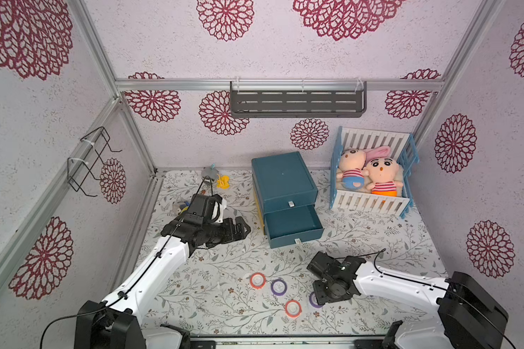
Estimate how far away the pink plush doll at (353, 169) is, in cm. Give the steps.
Edges: (353, 148), (353, 190)
Actual size ≈ 17.6 cm
Apparent size = 190 − 148 = 42 px
Focal length ≈ 260 px
Distance from the camera = focal length × actual size ÷ apparent size = 260 × 17.6 ÷ 42 = 109.0 cm
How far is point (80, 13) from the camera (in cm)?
76.4
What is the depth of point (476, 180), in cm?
84.3
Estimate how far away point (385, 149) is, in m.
1.120
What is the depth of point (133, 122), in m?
1.065
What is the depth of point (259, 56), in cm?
88.9
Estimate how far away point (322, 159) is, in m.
1.259
